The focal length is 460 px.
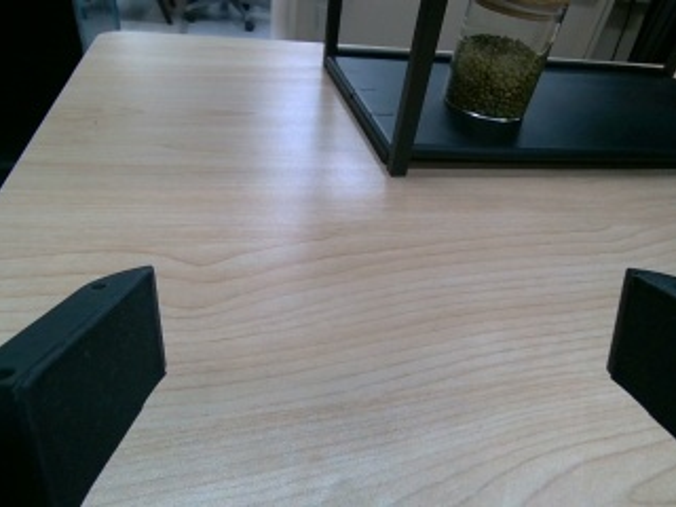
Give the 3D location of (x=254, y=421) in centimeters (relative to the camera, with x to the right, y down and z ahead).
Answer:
(-2.5, 5.1, 13.9)

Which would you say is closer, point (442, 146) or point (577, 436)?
point (577, 436)

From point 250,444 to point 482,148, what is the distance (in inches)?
8.98

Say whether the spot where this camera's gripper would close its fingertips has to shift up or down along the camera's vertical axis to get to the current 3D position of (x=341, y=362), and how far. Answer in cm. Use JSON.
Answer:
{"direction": "down", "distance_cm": 3.0}

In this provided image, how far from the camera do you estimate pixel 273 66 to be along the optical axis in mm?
400

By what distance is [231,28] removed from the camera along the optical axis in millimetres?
2922

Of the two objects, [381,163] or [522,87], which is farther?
[522,87]

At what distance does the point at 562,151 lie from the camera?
29.9 centimetres

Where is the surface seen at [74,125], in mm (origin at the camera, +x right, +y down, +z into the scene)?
(-158, -77, 275)

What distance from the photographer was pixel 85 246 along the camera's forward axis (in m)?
0.19

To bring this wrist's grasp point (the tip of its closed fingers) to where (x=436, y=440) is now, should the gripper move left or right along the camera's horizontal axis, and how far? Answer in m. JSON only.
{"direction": "right", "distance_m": 0.020}

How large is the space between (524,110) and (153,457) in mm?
330

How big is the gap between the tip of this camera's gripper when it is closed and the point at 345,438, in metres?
0.06

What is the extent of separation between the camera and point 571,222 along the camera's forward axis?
0.25m

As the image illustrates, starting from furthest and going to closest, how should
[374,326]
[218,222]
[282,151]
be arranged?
[282,151]
[218,222]
[374,326]

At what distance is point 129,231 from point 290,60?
10.91 inches

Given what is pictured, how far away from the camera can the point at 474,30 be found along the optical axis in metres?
0.31

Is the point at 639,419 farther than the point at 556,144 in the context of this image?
No

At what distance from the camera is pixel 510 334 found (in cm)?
18.0

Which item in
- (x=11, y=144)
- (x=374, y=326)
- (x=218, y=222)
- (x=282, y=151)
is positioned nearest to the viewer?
(x=374, y=326)

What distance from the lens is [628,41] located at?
1692 mm

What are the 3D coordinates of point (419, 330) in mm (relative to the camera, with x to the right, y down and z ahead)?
(31, 30, 176)

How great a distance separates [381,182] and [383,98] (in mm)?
105

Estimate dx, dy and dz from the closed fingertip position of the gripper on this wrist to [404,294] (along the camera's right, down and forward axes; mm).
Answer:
(17, 10, 78)

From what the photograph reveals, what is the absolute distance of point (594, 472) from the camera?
138mm

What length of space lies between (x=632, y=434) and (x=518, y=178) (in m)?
0.17

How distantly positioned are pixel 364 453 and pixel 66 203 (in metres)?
0.18
